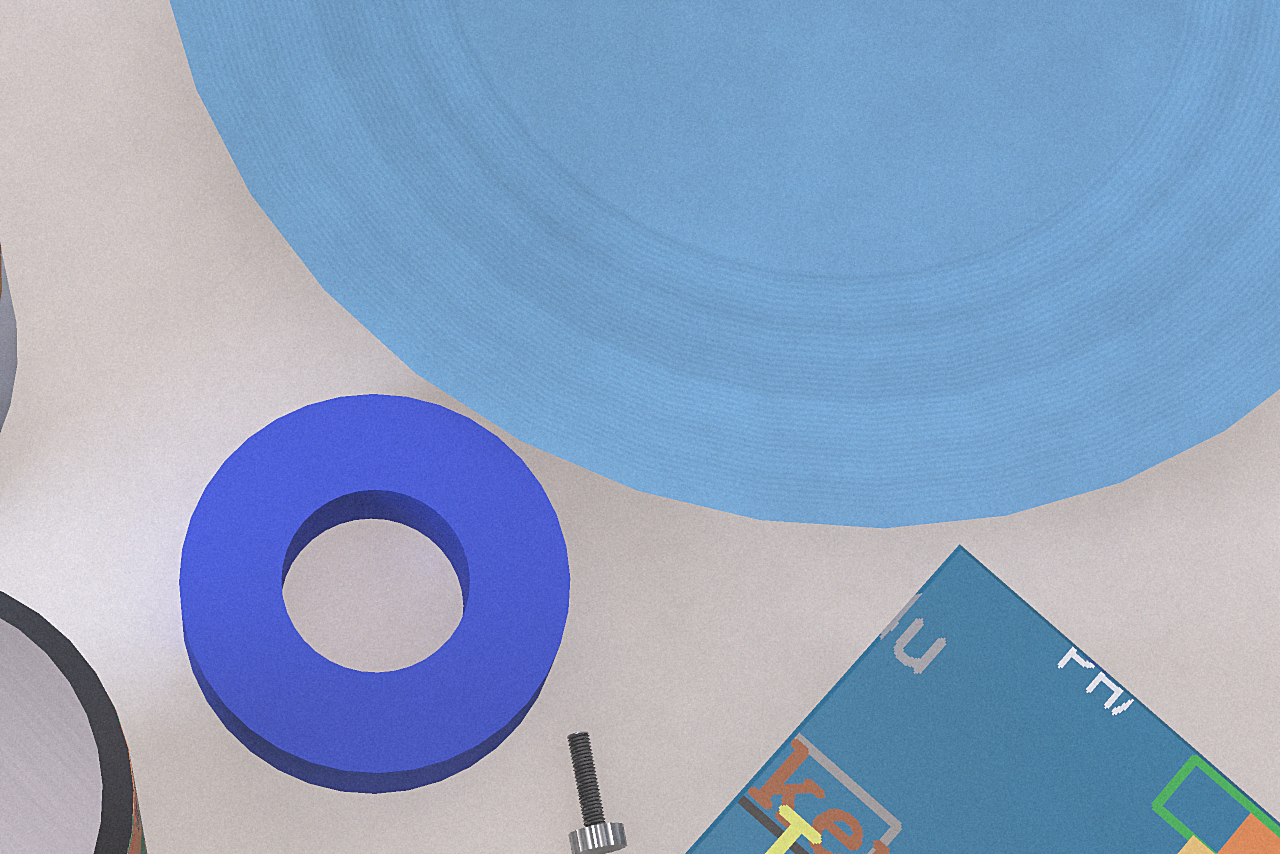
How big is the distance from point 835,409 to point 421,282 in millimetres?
76

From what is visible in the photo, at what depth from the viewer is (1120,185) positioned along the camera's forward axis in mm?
621

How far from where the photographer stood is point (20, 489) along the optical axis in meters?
0.587

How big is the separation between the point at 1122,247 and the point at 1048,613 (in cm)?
6.9

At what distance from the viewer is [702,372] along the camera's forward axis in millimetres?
594

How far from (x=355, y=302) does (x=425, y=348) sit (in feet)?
0.048

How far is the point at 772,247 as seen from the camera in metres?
0.612

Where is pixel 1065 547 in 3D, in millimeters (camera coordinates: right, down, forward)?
(77, 22, 606)

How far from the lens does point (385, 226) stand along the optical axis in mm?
591

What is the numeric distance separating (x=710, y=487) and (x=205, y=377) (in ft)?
0.306

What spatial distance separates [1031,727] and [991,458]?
0.084 meters

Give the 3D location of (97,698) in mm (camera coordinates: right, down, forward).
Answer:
(-74, 37, 458)

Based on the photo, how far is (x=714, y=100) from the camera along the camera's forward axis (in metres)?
0.619

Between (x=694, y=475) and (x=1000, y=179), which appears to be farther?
(x=1000, y=179)

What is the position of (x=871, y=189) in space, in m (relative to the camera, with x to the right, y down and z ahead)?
(0.043, -0.044, 0.617)

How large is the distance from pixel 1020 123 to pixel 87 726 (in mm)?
244

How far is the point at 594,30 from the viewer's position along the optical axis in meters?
0.620

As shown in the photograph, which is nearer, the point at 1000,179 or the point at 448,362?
the point at 448,362

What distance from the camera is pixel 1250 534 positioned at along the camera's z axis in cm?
61.0

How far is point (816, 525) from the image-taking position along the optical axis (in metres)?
0.602
